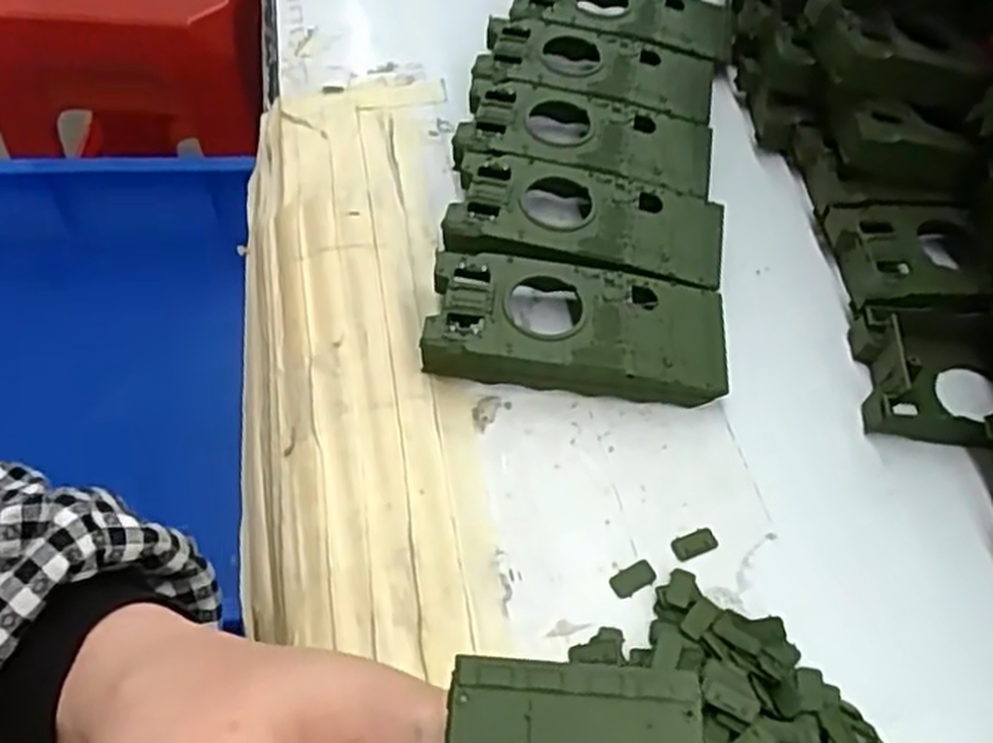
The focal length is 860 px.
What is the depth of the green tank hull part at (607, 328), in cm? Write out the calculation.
Endpoints: (425, 320), (726, 357)
Actual size ~ 10.7 cm
Size in pixels = sqrt((726 - 425)**2 + (357 - 320)**2) = 303 px
Depth = focal length * actual size / size in pixels = 860 * 10.7 / 303 = 30.4 cm
